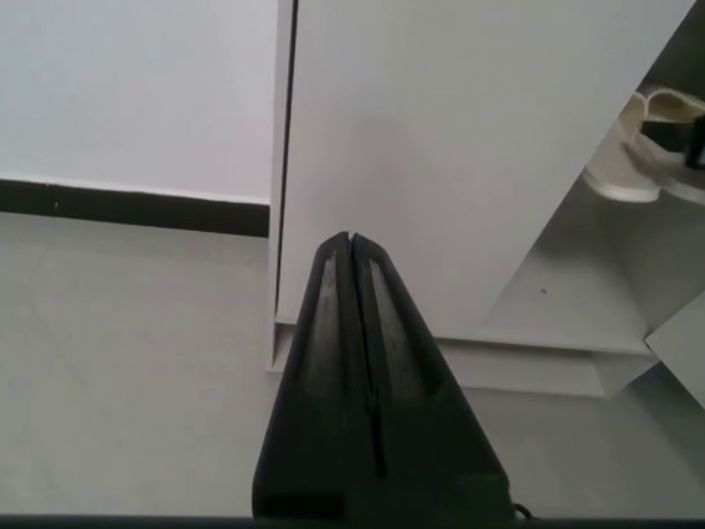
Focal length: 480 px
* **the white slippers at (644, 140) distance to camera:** 52.2 centimeters
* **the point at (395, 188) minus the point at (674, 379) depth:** -38.2 centimeters
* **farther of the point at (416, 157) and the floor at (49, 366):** the floor at (49, 366)
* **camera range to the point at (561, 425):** 73.8 centimeters
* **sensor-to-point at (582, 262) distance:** 72.8 centimeters
